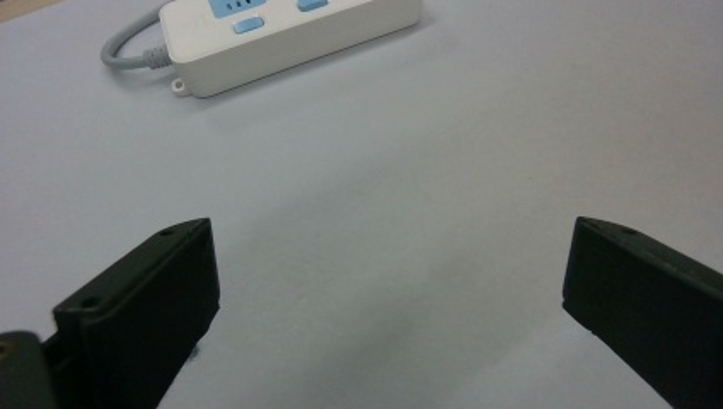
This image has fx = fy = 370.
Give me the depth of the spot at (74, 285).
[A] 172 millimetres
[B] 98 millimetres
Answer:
A
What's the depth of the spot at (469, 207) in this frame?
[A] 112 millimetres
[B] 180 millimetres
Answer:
B
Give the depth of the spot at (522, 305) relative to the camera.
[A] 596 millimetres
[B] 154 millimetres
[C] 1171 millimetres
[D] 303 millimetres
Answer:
B
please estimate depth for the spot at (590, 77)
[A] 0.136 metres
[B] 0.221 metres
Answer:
B
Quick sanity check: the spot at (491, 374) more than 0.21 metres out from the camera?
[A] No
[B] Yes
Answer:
A
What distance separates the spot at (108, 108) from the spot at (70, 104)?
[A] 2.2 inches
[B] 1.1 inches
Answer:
B
